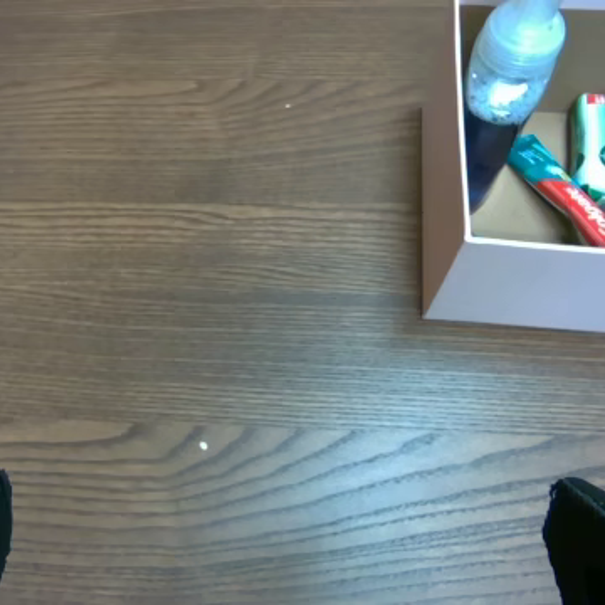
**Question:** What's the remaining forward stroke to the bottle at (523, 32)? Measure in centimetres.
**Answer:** 24.4

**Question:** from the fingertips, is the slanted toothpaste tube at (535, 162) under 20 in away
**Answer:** yep

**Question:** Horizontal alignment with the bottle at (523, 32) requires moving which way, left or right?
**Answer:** right

